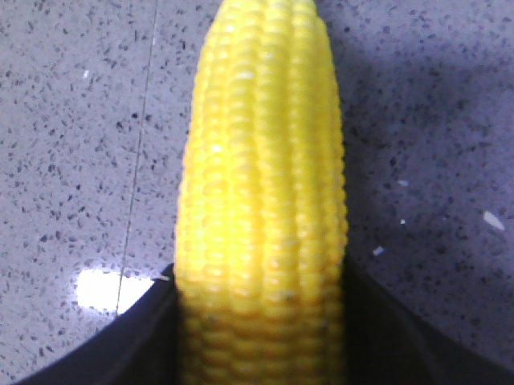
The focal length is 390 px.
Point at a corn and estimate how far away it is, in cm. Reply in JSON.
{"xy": [261, 224], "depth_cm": 9.4}
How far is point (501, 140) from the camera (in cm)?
13.3
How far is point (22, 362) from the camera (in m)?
0.145
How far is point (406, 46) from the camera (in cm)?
13.9
